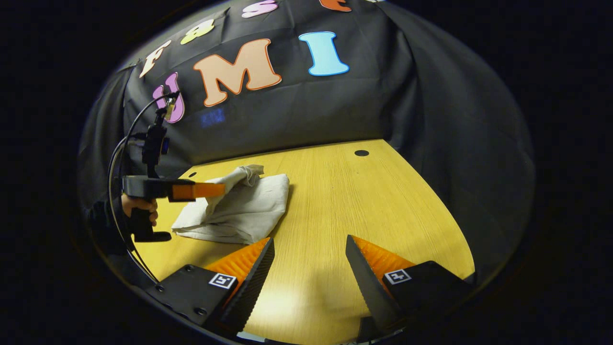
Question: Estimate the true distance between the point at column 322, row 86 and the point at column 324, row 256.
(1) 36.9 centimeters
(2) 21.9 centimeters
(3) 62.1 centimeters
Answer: 3

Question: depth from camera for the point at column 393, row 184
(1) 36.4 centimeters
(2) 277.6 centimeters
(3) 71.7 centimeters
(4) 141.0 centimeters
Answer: 1

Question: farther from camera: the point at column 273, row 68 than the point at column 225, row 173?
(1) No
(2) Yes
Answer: 1

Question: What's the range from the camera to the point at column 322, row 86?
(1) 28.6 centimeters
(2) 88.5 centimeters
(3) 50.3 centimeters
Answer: 3

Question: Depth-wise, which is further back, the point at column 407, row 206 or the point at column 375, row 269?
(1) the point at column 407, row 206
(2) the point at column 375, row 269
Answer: 1

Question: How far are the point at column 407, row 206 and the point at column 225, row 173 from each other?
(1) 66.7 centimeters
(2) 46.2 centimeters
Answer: 1

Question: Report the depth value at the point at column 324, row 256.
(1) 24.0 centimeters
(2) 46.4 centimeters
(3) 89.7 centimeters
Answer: 1

